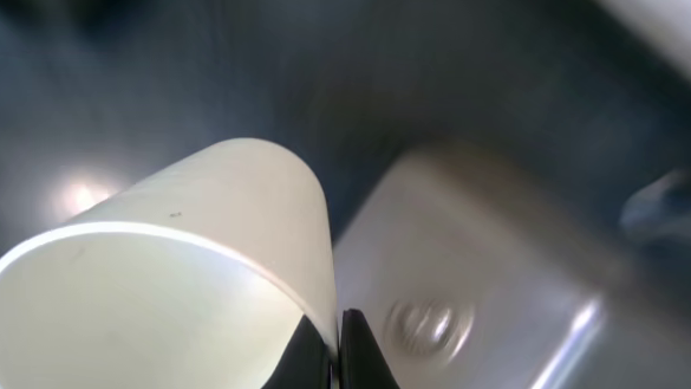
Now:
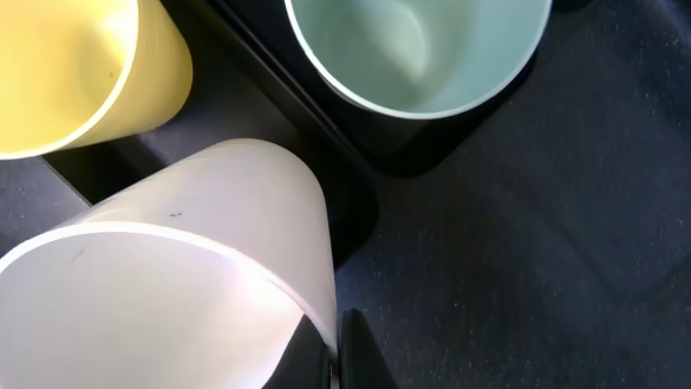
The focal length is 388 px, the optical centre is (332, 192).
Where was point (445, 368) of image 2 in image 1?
[226, 99]
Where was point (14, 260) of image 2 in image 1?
on the gripper
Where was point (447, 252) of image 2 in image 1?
[206, 15]
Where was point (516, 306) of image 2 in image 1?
[266, 47]
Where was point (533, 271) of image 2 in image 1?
[271, 21]
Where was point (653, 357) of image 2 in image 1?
[375, 72]
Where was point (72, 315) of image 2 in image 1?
moved
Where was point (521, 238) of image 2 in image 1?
out of view
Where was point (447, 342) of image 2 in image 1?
[222, 80]
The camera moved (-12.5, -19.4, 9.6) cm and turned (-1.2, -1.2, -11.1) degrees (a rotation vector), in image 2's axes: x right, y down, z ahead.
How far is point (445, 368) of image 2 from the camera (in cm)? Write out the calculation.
Same point in image 1: (226, 99)
Lens distortion: small
With the camera's turn undone = (226, 99) rotated by (1.2, 1.2, 11.1) degrees = (255, 73)
Disparity in y = 73 - 368 = -295 px
Pixels from centre = 73 - 192 = -119 px
Depth = (focal length × move down - pixels from centre × move ahead) / disparity = (388 × (-19.4) - (-119) × 9.6) / (-295) = (-7527.2 - (-1142.4)) / (-295) = -6384.8 / (-295) = 21.6 cm
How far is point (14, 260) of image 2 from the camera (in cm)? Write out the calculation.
Same point in image 1: it moves with the camera, so can't triangulate
Depth ≈ 7.1 cm
